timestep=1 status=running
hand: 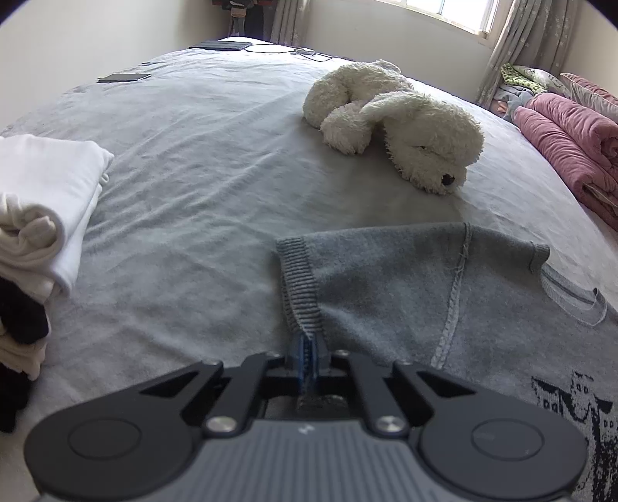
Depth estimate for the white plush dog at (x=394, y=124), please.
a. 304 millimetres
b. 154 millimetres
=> a. 304 millimetres
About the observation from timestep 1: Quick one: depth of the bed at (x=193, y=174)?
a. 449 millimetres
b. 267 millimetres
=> b. 267 millimetres
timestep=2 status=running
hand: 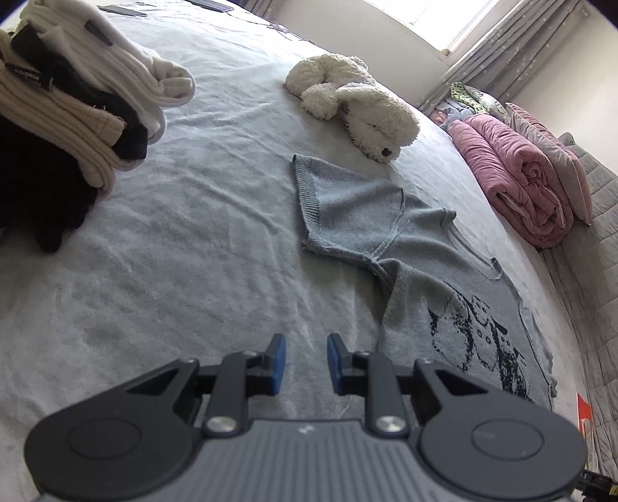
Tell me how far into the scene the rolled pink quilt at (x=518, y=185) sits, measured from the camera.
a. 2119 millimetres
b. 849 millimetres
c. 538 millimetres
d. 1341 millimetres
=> b. 849 millimetres
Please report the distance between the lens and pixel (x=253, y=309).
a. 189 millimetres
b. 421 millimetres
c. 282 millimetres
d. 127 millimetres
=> a. 189 millimetres
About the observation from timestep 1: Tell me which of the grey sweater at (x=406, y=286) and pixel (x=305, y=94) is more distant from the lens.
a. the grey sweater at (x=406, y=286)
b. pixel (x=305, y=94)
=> b. pixel (x=305, y=94)
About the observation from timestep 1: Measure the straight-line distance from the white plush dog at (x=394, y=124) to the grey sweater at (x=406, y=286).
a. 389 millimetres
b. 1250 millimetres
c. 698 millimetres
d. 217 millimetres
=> d. 217 millimetres
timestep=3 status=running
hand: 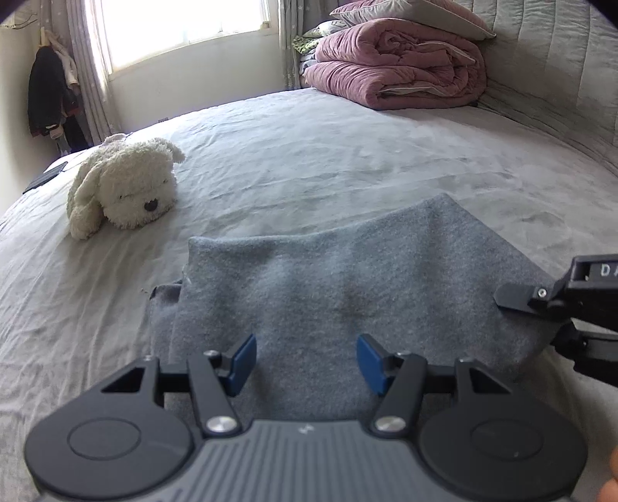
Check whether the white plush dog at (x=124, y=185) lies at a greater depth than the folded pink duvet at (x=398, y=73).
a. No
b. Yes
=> a. No
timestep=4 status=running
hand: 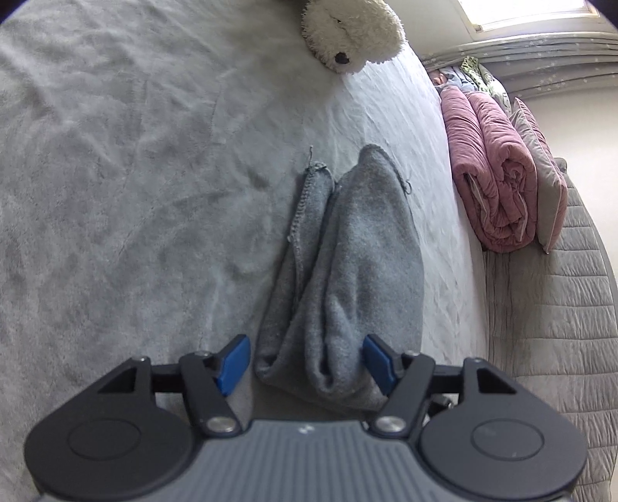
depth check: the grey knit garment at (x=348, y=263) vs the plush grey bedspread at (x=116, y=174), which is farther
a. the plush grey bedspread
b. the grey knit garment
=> b. the grey knit garment
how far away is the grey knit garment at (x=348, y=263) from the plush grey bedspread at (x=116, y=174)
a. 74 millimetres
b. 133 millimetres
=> b. 133 millimetres
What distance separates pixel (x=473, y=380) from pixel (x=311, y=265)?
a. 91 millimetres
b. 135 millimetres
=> b. 135 millimetres
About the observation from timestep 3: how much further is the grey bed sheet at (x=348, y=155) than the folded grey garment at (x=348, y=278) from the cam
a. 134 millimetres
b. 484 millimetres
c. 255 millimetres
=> c. 255 millimetres
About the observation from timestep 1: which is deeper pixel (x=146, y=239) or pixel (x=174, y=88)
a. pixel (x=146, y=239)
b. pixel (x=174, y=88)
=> b. pixel (x=174, y=88)
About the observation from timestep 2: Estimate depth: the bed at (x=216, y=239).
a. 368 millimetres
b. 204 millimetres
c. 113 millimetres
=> b. 204 millimetres
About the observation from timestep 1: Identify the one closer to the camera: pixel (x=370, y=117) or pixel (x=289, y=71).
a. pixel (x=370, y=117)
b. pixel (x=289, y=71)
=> a. pixel (x=370, y=117)
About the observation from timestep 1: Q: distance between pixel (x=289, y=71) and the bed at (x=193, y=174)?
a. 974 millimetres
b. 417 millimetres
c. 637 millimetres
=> c. 637 millimetres
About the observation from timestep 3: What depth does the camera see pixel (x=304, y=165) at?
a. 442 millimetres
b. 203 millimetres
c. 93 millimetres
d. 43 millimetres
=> a. 442 millimetres
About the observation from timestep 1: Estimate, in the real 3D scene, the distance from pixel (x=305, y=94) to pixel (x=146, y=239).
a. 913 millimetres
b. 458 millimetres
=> b. 458 millimetres
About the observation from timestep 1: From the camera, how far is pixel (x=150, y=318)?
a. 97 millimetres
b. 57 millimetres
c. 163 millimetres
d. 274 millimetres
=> c. 163 millimetres
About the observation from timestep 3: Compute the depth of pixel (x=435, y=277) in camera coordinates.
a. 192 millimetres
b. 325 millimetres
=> a. 192 millimetres
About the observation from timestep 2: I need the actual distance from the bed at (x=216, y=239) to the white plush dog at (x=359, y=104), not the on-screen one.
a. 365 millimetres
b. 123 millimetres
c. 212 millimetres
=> a. 365 millimetres
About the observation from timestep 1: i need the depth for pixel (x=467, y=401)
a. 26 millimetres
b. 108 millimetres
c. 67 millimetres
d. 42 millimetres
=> c. 67 millimetres
